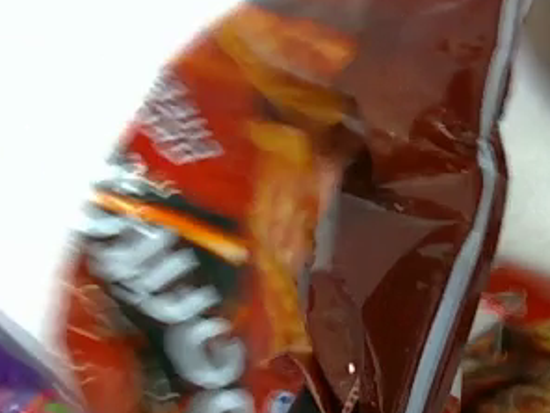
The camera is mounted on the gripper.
1. farther from camera: point (39, 106) than point (153, 315)?
Yes
2. Measure how far point (144, 32) and point (153, 315) are from each other.
Around 0.13 m, point to point.
3. From where this photo was taken, how far away is point (530, 306)?
It's roughly 0.26 m from the lens.
